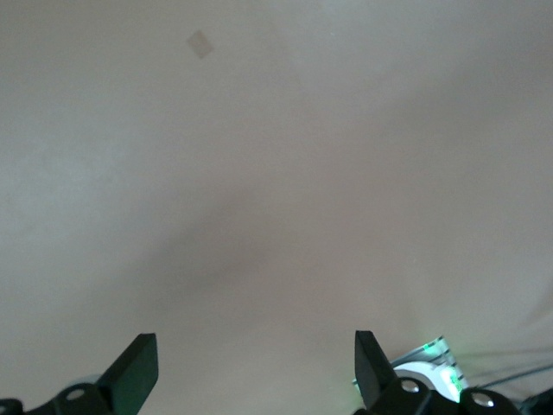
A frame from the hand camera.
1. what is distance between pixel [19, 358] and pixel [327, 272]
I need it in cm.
55.5 centimetres
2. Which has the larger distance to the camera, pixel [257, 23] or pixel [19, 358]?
pixel [19, 358]
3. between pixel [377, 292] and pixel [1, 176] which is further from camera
pixel [377, 292]
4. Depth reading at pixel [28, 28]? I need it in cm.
42.0 centimetres
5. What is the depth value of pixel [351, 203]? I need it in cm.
52.8 centimetres
